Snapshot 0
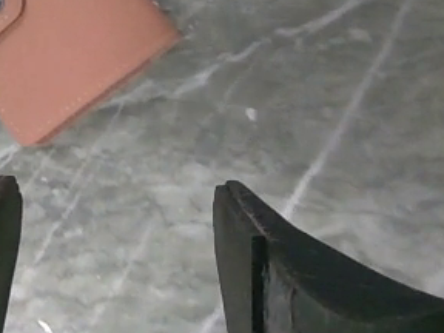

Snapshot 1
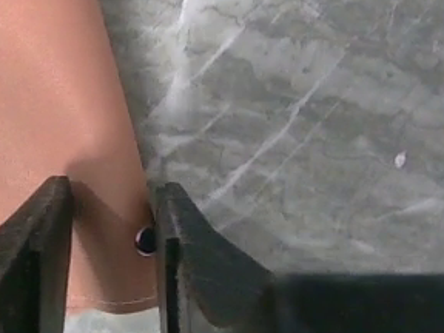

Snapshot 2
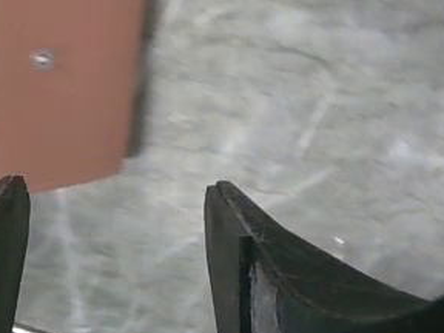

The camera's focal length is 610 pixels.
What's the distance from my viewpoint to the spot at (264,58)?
~25.5 centimeters
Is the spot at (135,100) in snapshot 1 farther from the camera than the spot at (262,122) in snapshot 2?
no
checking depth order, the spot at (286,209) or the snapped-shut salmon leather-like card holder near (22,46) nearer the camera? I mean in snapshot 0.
the snapped-shut salmon leather-like card holder near (22,46)
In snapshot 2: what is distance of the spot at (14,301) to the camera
~13.6 centimeters
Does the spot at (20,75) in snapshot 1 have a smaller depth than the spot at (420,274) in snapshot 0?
yes
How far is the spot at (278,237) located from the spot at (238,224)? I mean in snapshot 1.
~1.0 centimeters
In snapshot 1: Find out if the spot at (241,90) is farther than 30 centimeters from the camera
no
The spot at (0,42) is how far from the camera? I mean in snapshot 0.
~21.7 centimeters
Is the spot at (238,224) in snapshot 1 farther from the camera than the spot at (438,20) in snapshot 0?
no
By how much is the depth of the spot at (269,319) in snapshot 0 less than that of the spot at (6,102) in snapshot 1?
4.8 centimeters
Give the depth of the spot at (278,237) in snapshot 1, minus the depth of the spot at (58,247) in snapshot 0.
-9.1 centimeters
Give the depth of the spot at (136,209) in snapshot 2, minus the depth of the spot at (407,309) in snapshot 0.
21.2 centimeters
